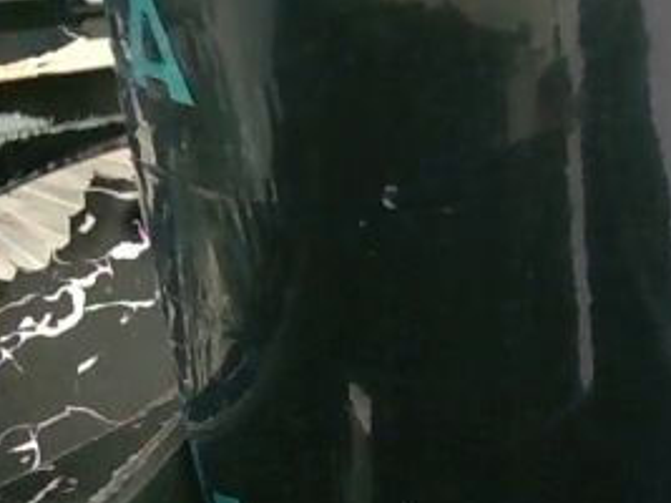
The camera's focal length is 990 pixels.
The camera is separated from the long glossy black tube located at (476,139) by 2.8in.
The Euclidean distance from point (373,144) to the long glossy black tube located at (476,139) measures 0.3in.
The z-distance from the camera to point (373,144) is 2.8in.
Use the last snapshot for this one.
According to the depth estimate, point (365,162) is 2.8in from the camera.
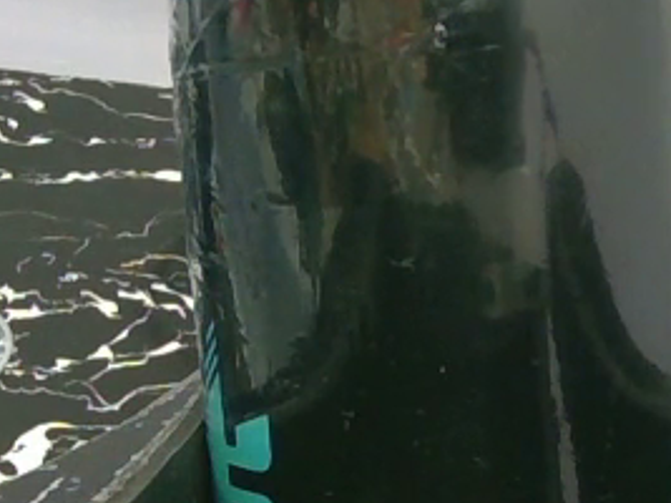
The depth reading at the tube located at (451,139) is 3.4in.
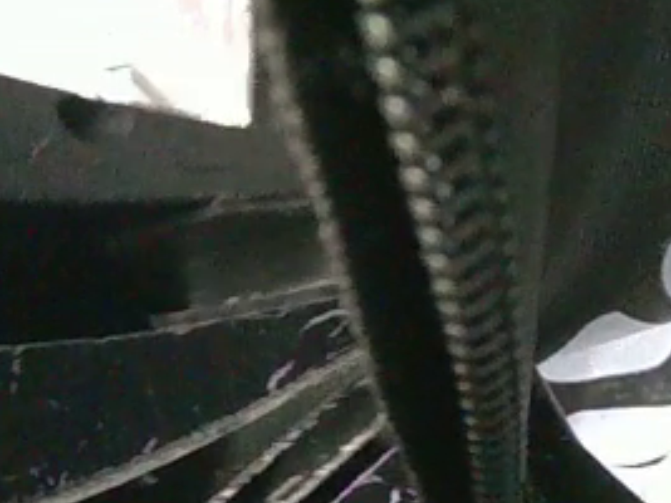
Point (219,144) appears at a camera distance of 5.9in.
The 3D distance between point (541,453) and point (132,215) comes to 2.7in.
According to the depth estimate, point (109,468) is 5.0in from the camera.
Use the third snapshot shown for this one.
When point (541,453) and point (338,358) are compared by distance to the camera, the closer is point (541,453).
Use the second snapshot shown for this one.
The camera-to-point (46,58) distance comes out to 27.3in.
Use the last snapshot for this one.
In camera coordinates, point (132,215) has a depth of 5.5in.
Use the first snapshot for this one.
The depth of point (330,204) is 2.9in.
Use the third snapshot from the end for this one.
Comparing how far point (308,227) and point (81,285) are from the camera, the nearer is point (308,227).
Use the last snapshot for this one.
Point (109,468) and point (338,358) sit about 1.5in from each other.
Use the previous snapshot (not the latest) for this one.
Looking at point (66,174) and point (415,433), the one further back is point (66,174).
